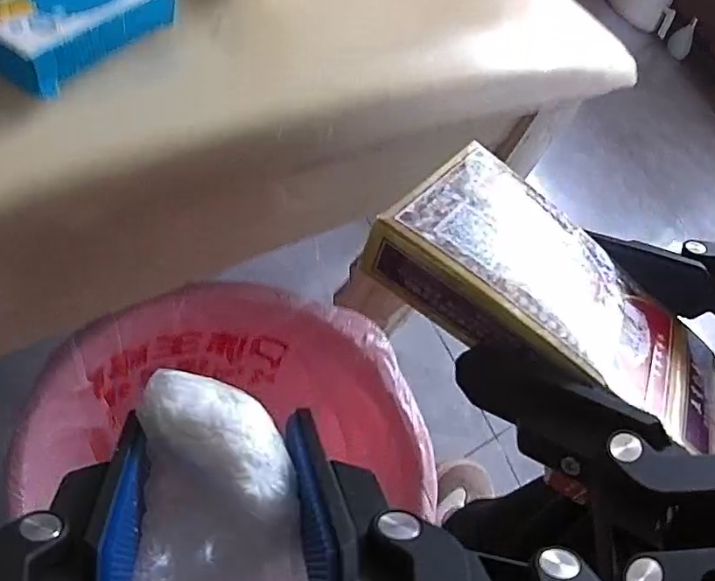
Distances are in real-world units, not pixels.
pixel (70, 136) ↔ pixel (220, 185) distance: 0.05 m.
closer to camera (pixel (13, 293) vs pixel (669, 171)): Pixel (13, 293).
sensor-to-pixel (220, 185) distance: 0.17 m.
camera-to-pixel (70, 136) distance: 0.14 m.
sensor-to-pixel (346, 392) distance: 0.38 m.
